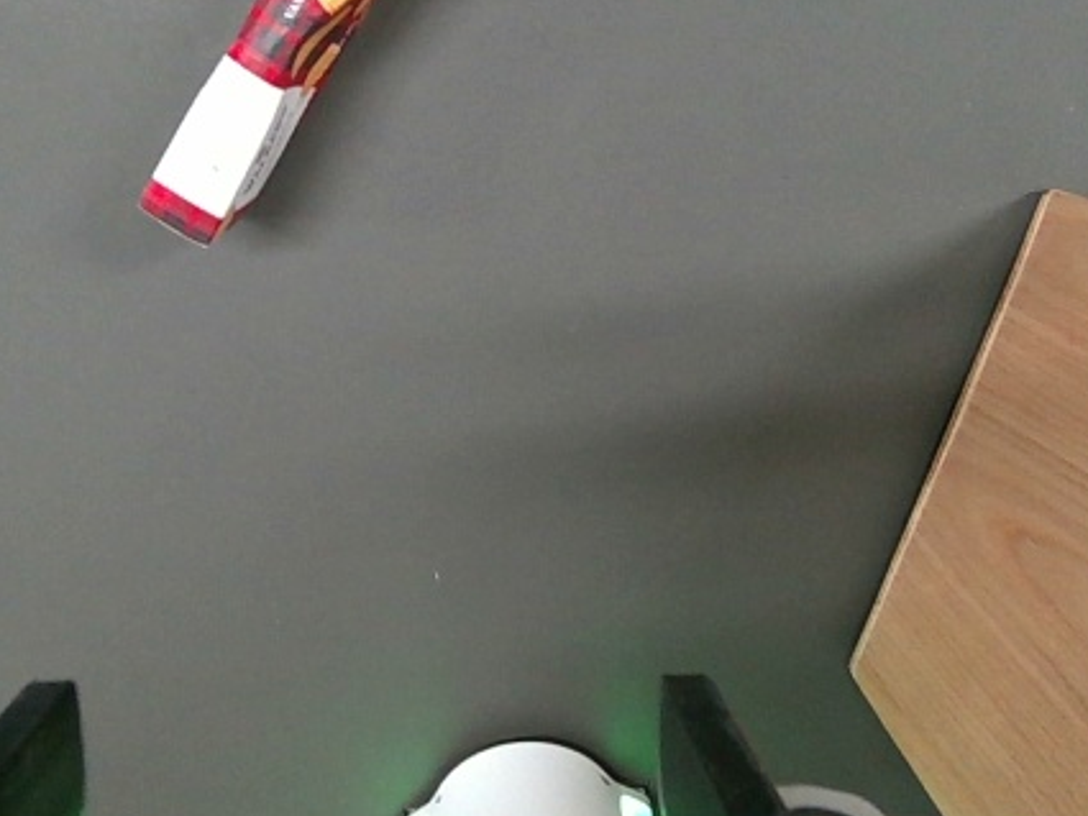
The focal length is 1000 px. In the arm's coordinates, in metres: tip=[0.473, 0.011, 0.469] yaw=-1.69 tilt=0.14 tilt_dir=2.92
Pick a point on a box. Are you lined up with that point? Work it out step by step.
Box: pixel (288, 37)
Where the gripper would land: (423, 226)
Error right in the picture ≈ -0.062 m
Error up in the picture ≈ 0.108 m
Picture right, in the arm's axes = (cos(yaw), sin(yaw)) = (cos(-1.69), sin(-1.69)) = (-0.119, -0.993)
Picture up, in the arm's axes = (-sin(yaw), cos(yaw)) = (0.993, -0.119)
Move = error right * picture right + error up * picture up = -0.062 * (-0.119, -0.993) + 0.108 * (0.993, -0.119) = (0.115, 0.049) m
Goal = tip + move = (0.473, 0.011) + (0.115, 0.049) = (0.588, 0.060) m
Length of the move = sqrt(0.115^2 + 0.049^2) = 0.125 m
Lined up (within 0.02 m)? 0.125 >= 0.02, so no
